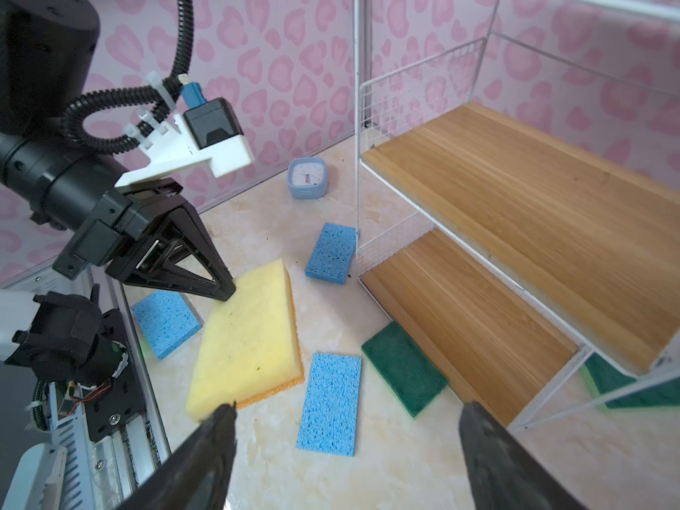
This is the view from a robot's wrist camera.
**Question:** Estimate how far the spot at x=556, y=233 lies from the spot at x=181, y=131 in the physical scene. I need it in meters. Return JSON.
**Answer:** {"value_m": 0.303}

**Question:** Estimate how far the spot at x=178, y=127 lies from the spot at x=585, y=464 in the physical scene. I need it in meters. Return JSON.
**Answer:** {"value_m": 0.548}

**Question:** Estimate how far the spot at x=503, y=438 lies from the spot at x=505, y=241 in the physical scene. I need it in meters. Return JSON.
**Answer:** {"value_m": 0.199}

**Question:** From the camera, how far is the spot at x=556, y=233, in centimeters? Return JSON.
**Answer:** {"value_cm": 23.8}

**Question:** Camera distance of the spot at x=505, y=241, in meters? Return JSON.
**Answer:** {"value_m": 0.238}

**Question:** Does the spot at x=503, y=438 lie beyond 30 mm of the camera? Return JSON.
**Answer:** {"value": true}

